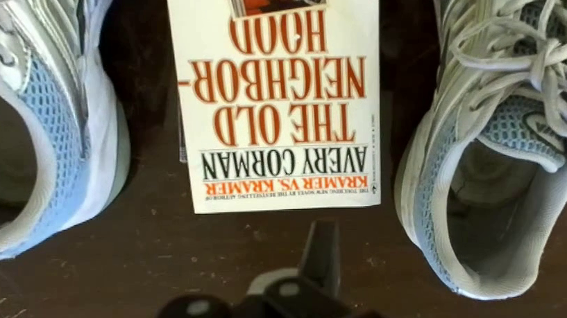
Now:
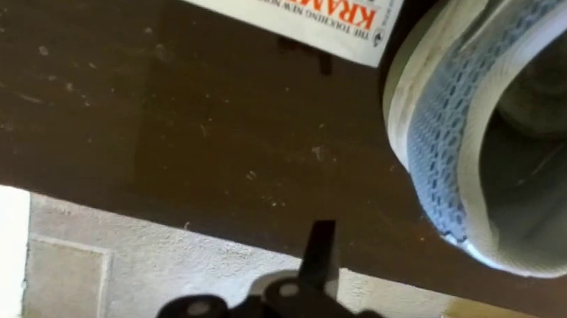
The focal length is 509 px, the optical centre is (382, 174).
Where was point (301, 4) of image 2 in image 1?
[325, 188]
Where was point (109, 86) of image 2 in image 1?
[235, 266]
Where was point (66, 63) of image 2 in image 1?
[208, 262]
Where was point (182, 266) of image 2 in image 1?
out of view
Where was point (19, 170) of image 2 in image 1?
out of view
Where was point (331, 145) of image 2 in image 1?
[378, 254]
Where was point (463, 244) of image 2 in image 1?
[460, 291]
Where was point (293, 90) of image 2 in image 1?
[342, 228]
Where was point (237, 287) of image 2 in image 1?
out of view
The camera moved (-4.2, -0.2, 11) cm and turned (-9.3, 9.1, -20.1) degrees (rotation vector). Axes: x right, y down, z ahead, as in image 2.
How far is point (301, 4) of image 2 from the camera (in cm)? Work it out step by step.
Same point in image 1: (325, 188)
Lens distortion: small
Without the rotation = (325, 188) rotated by (9.3, -9.1, 20.1) degrees = (255, 70)
Shift in y = 70 - 4 = 66 px
Pixels from centre = 70 - 174 = -104 px
Depth = (focal length · move down - pixels from centre · move ahead) / shift = (509 · (-0.2) - (-104) · 11) / 66 = (-101.8 - (-1144)) / 66 = 1042.2 / 66 = 15.8 cm
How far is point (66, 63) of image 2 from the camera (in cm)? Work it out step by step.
Same point in image 1: (208, 262)
Lens distortion: small
Without the rotation = (208, 262) rotated by (9.3, -9.1, 20.1) degrees = (107, 99)
Shift in x = 107 - 66 = 41 px
Pixels from centre = 107 - 382 = -275 px
Depth = (focal length · move right - pixels from centre · move ahead) / shift = (509 · (-4.2) - (-275) · 11) / 41 = (-2137.8 - (-3025)) / 41 = 887.2 / 41 = 21.6 cm
